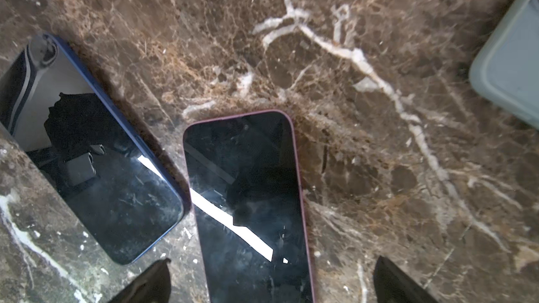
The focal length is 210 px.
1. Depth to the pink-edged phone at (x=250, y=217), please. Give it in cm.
13.8 cm
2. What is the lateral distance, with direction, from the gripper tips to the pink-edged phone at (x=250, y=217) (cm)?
Left: 1.2 cm
